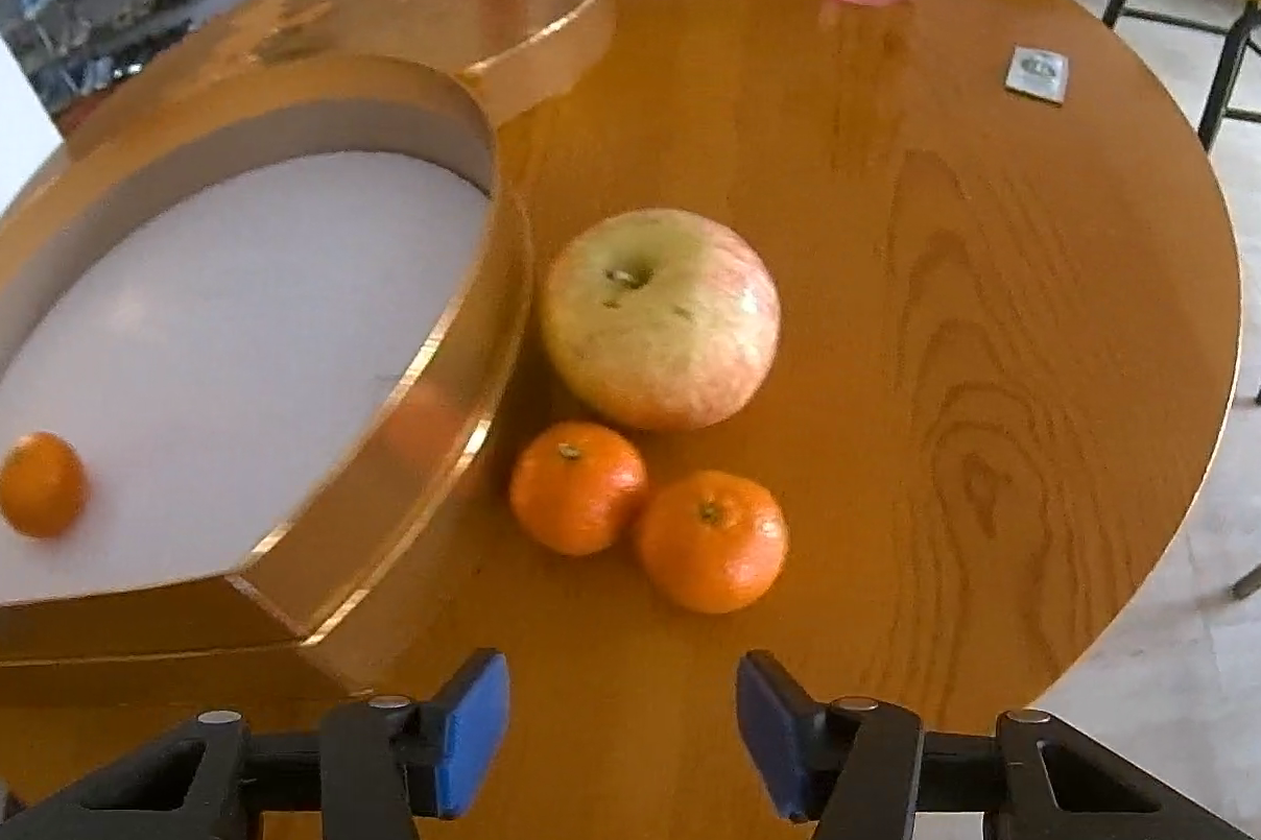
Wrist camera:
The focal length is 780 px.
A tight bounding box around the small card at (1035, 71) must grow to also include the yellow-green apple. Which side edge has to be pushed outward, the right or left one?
left
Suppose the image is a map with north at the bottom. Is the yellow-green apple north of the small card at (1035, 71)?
yes
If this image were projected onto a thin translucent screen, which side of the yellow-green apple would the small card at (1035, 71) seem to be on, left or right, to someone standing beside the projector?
right
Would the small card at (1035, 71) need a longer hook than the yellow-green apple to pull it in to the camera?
yes
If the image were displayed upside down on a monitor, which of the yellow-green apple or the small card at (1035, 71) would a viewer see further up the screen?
the yellow-green apple
